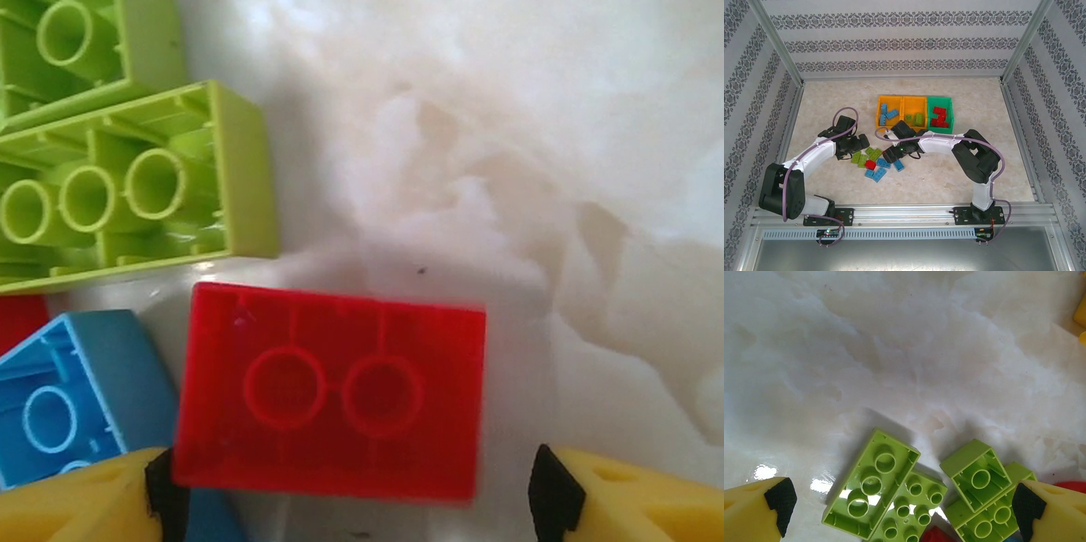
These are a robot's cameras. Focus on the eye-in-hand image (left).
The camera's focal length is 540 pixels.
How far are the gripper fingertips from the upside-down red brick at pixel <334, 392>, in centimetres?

1.7 centimetres

